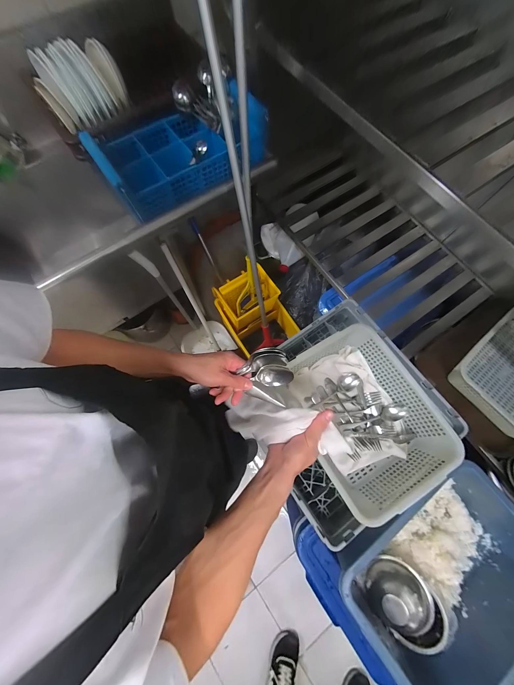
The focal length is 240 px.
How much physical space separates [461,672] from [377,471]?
52.0 cm

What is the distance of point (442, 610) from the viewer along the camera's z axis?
2.149ft

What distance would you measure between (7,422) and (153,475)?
0.479 ft

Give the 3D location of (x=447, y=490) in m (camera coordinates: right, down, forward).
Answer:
(0.644, 0.501, 0.808)

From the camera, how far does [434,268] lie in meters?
0.880

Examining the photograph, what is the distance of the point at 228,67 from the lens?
2.275ft

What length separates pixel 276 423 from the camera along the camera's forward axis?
0.422 metres

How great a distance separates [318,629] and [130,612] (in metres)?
1.453

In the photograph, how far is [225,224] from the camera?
1.668m

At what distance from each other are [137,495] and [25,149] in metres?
1.173

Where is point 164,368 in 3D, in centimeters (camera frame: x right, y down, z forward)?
(-15.7, 4.4, 40.3)

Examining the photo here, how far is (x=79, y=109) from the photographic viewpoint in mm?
692

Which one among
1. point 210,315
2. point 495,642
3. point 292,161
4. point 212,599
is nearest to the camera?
point 212,599

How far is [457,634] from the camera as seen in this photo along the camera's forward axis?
2.164ft

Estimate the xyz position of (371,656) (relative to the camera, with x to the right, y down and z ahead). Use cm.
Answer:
(33.6, 92.4, 70.2)

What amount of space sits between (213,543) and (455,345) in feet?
3.047

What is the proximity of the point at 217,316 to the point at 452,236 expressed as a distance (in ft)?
4.406

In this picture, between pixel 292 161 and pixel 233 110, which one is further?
pixel 292 161

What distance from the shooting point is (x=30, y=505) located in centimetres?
15.2

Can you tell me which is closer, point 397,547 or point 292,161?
point 397,547

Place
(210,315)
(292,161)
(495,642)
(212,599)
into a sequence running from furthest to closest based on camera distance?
(210,315)
(292,161)
(495,642)
(212,599)

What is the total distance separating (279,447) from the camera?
1.356 ft

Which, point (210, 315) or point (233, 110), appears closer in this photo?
point (233, 110)
